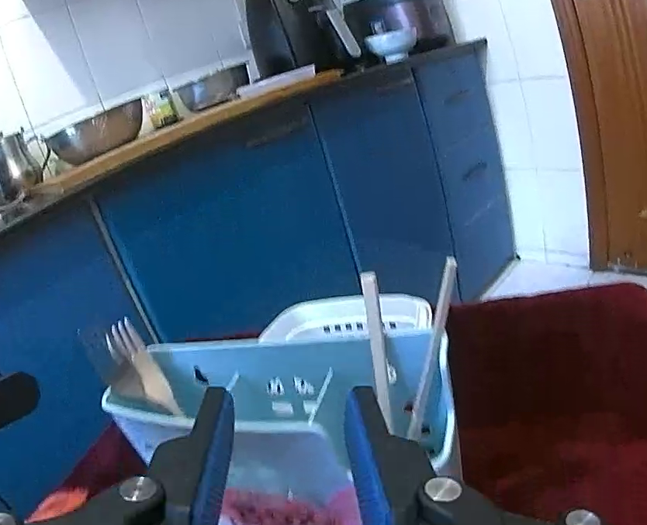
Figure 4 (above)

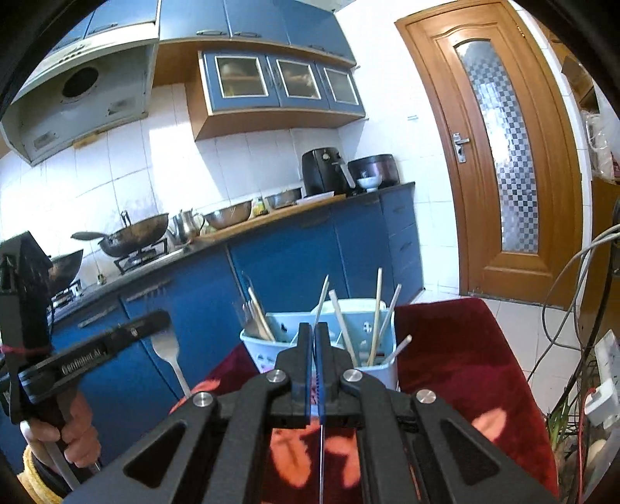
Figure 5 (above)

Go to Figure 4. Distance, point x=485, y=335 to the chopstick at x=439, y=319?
~24.6 cm
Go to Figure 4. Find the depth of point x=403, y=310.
~37.0 cm
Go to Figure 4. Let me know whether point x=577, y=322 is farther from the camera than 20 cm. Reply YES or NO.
YES
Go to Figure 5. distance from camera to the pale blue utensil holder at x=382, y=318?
~27.1 cm
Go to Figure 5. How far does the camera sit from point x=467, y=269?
~132.0 cm
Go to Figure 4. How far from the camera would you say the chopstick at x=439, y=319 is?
~21.6 cm
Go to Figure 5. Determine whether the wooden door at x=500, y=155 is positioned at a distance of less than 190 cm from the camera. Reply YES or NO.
YES
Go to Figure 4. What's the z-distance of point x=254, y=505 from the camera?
~23.6 cm
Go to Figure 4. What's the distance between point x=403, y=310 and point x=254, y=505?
~19.2 cm
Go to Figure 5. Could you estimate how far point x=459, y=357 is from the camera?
~31.5 cm
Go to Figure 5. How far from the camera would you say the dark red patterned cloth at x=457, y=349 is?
~33.4 cm
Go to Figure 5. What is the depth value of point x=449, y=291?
~149.3 cm
